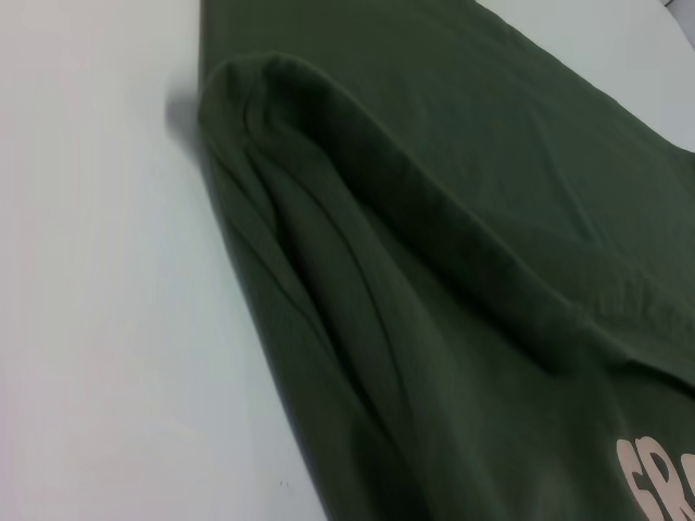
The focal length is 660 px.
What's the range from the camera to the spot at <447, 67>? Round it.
Approximately 40 centimetres.
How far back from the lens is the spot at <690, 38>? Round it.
Approximately 100 centimetres.
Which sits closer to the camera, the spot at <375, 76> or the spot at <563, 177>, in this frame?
The spot at <375, 76>.
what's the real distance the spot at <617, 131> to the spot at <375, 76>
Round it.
Approximately 28 centimetres.
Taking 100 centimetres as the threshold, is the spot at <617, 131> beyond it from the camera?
Nope.
